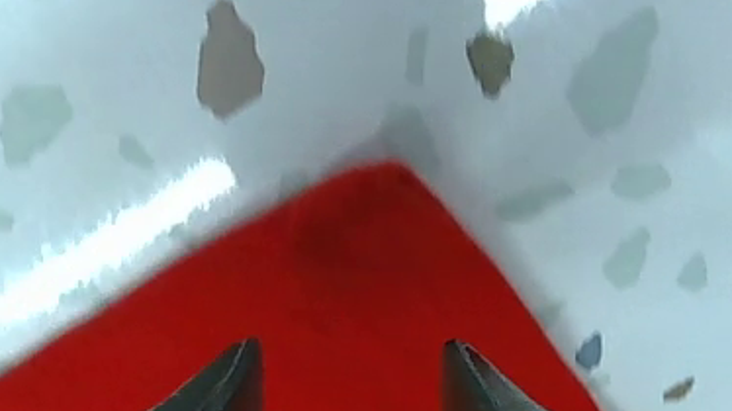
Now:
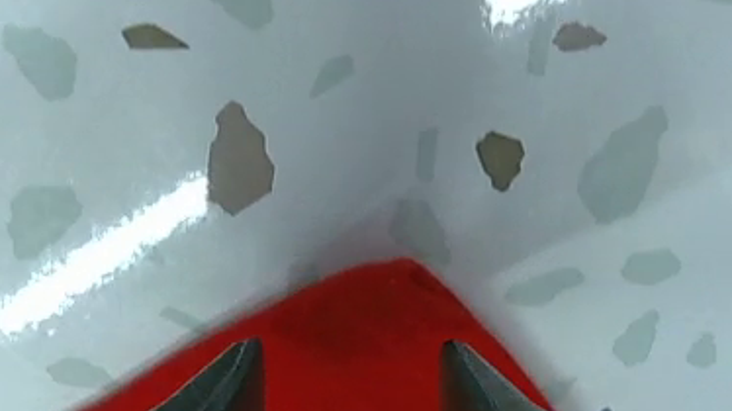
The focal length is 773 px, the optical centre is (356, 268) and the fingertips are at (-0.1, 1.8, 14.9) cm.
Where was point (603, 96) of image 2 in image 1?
out of view
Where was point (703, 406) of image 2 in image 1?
[693, 333]
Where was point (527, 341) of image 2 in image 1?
[517, 259]
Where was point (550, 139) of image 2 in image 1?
[541, 43]
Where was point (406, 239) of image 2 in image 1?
[395, 142]
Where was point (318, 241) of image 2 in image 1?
[308, 146]
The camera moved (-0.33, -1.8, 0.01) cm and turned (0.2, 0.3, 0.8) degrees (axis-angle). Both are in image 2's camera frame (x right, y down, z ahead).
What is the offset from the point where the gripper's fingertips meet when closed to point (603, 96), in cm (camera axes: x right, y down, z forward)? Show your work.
Same point in image 1: out of view, so can't triangulate
Depth by eye ≈ 13.8 cm
Right of the camera = (x - centre x) * depth / focal length = (603 - 356) * 13.8 / 773 = 4.4 cm
Down from the camera = (y - centre y) * depth / focal length = (96 - 268) * 13.8 / 773 = -3.1 cm
From the fingertips = (right, down, depth) - fingertips = (4.4, -3.1, 13.8) - (-0.1, 1.8, 14.9) = (4.5, -4.9, -1.1) cm
Between the fingers? no
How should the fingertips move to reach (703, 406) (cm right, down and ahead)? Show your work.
Same point in image 1: (693, 333)
Lens distortion: small
With the camera's turn undone = (693, 333) rotated by (-0.2, -0.3, -0.8) degrees = (689, 331)
Shift in y = 331 - 406 = -75 px
Pixels from centre = 331 - 268 = 63 px
Depth = (focal length * move down - pixels from centre * move ahead) / shift = (773 * (-1.8) - 63 * 0.01) / (-75) = (-1391.4 - 0.63) / (-75) = -1392.03 / (-75) = 18.6 cm
Right of the camera = (x - centre x) * depth / focal length = (703 - 356) * 18.6 / 773 = 8.3 cm
Down from the camera = (y - centre y) * depth / focal length = (406 - 268) * 18.6 / 773 = 3.3 cm
From the fingertips = (right, down, depth) - fingertips = (8.3, 3.3, 18.6) - (-0.1, 1.8, 14.9) = (8.4, 1.5, 3.7) cm
Between the fingers? no
